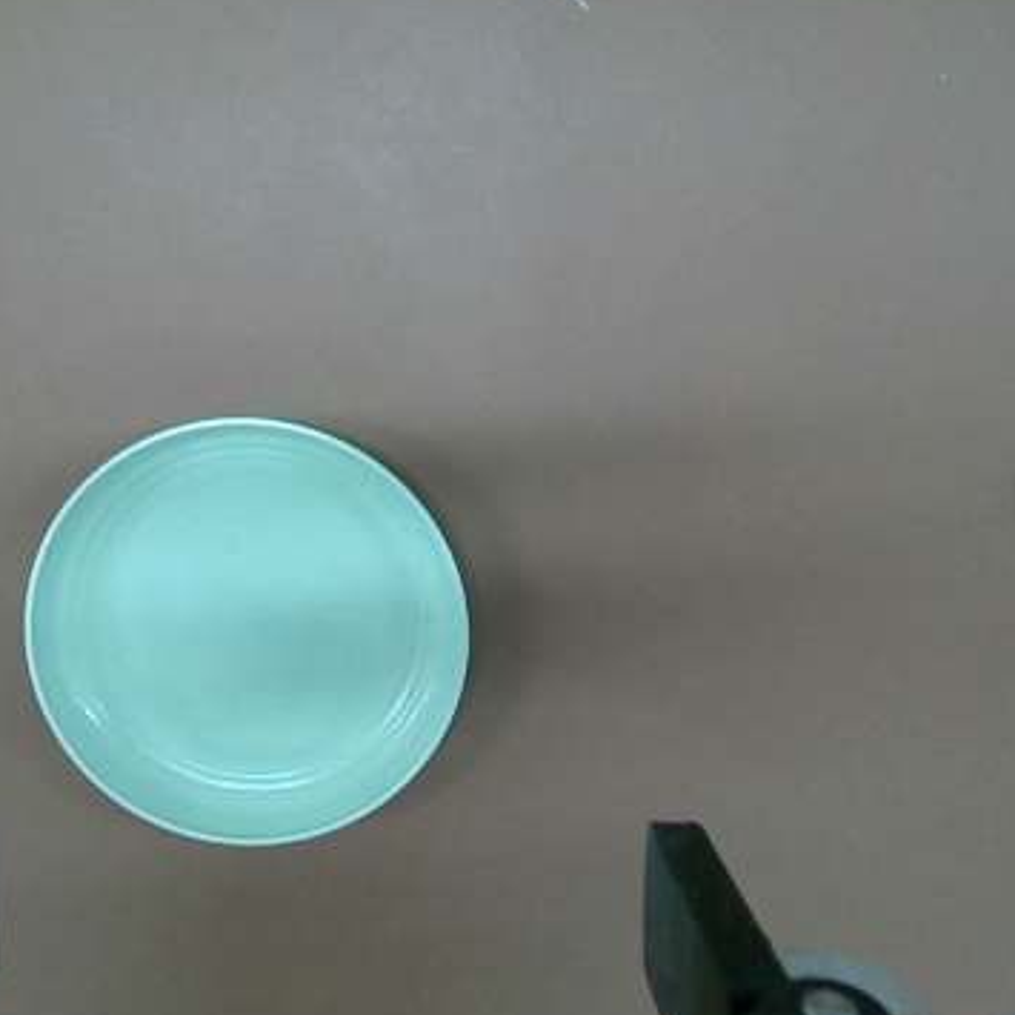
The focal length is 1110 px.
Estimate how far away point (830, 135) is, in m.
0.49
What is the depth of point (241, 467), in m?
0.50
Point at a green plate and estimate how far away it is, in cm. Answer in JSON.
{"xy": [247, 601], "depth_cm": 51.0}
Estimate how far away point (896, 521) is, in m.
0.51
